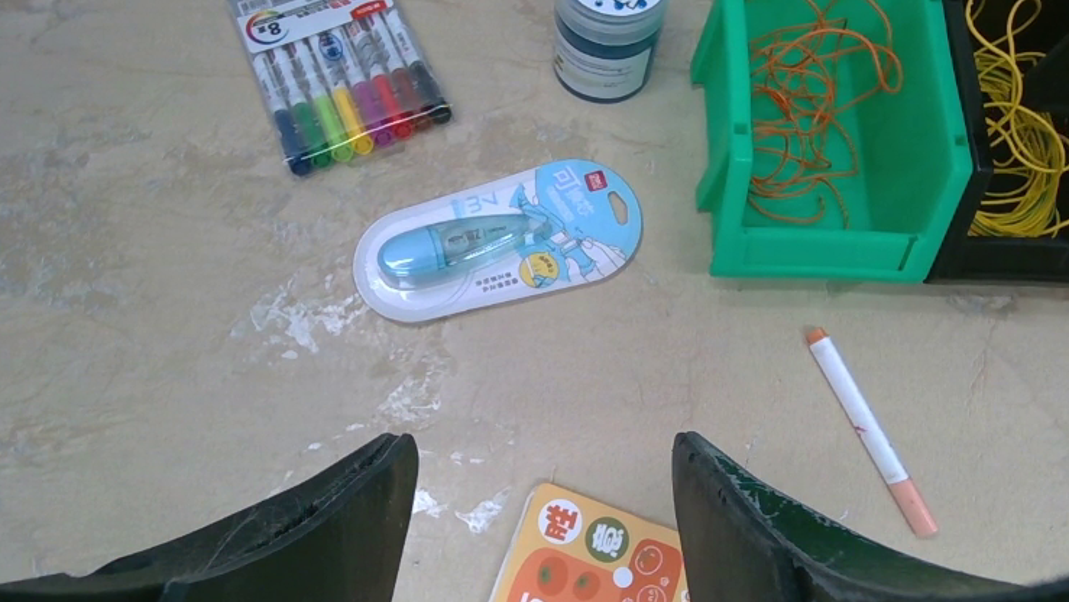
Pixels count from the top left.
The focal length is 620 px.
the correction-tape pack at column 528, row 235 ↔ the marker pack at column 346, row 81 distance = 148 millimeters
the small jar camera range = 330 millimeters
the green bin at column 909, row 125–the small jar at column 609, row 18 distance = 175 millimeters
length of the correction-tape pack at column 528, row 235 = 170 millimeters
